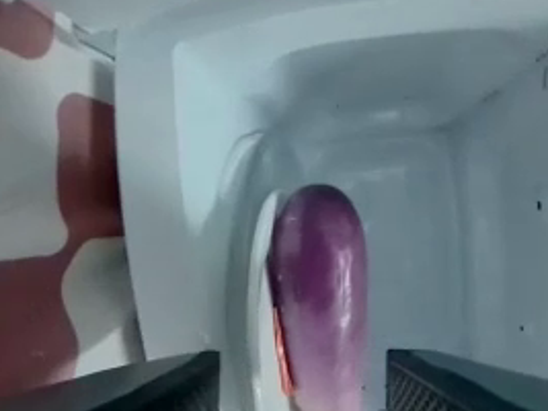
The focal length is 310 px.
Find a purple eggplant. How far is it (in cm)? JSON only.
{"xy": [317, 249], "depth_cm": 13.1}
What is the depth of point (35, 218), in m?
0.09
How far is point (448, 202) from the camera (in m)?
0.32
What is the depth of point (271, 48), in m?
0.12
